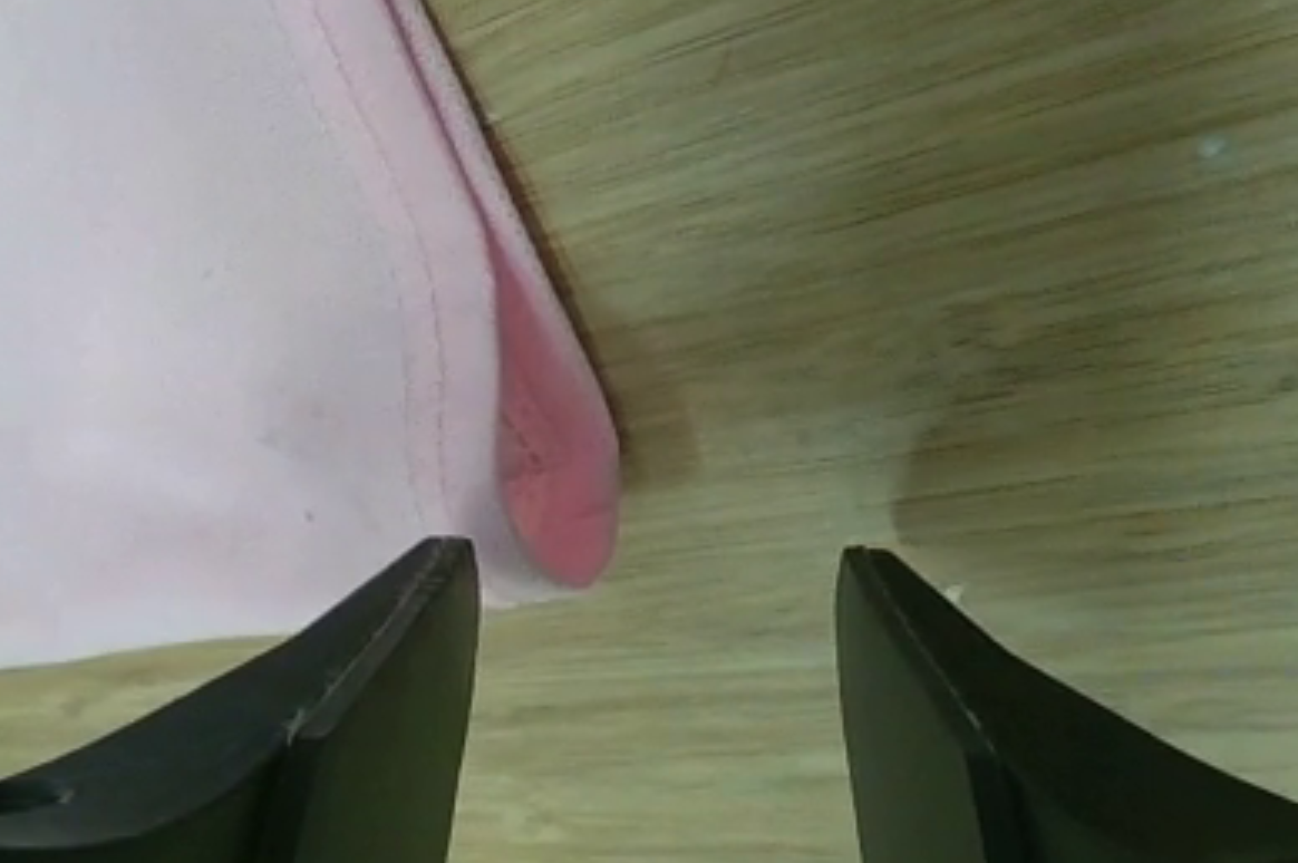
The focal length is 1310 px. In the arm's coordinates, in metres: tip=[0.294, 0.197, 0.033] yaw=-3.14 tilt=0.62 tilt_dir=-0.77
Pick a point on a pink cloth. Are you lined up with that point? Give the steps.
Pink cloth: at (78, 296)
Where the gripper would land, going straight down: (725, 506)
Offset right in the picture ≈ -0.109 m
Offset up in the picture ≈ 0.010 m
Picture right, in the arm's axes = (cos(yaw), sin(yaw)) = (cos(-3.14), sin(-3.14)) = (-1.000, -0.002)
Picture up, in the arm's axes = (-sin(yaw), cos(yaw)) = (0.002, -1.000)
Move = offset right × picture right + offset up × picture up = -0.109 × (-1.000, -0.002) + 0.010 × (0.002, -1.000) = (0.109, -0.010) m
New position = tip + move = (0.294, 0.197) + (0.109, -0.010) = (0.403, 0.187) m
Length of the move = √(0.109² + (-0.010)²) = 0.109 m
Lined up (within 0.02 m)? 0.109 ≥ 0.02, so no
